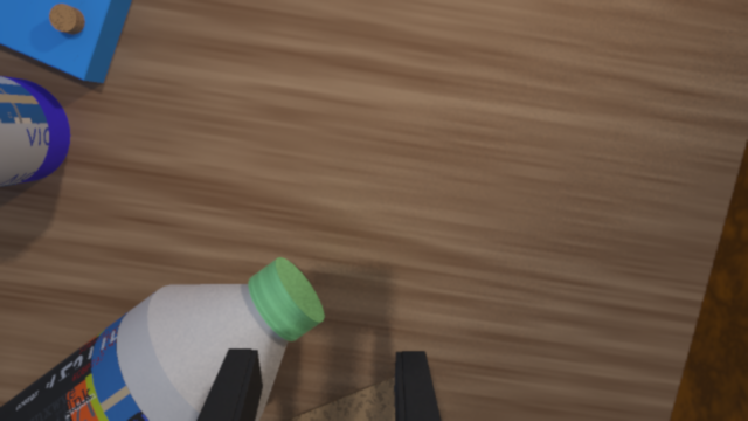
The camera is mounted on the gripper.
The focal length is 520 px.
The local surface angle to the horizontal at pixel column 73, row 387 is 45 degrees.
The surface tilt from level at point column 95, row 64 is 89 degrees.
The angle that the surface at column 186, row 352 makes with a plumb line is 50 degrees.
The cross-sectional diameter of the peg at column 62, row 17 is 0.01 metres.
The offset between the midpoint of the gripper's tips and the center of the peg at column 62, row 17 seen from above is 0.14 metres.
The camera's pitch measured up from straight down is 10 degrees.
